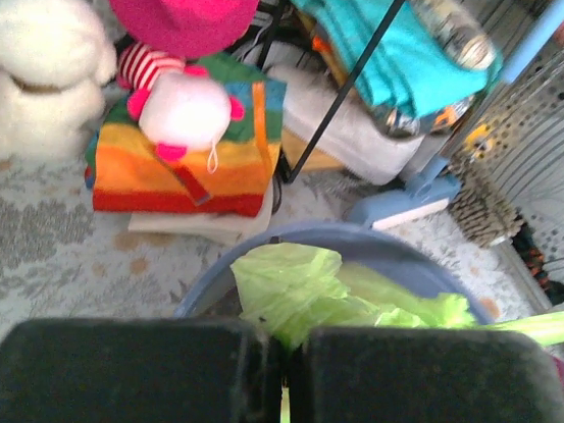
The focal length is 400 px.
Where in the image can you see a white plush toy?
[36,70]

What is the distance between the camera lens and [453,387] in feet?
0.102

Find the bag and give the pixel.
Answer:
(311,291)

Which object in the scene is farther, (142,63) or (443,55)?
(142,63)

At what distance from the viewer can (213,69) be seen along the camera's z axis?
60.0 centimetres

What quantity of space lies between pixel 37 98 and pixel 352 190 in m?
0.479

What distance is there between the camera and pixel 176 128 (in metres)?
0.523

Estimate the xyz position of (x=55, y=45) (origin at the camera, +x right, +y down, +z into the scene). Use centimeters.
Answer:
(-23.7, -17.4, 41.4)

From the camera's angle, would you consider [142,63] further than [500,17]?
No

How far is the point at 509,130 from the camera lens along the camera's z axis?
808mm

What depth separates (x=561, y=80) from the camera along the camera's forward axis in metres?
0.707

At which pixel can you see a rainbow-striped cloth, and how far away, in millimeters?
[232,170], 564 millimeters

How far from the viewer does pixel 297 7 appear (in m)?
0.537

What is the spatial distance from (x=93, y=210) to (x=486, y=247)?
2.158 ft

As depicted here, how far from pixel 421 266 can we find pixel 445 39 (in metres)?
0.351

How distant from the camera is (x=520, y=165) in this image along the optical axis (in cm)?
79.6

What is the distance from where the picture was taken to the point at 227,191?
536 millimetres

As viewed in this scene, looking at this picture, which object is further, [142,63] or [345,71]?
[142,63]

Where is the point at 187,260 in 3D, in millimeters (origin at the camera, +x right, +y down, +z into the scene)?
(-125, 64, 526)

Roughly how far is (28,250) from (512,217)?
75.1cm
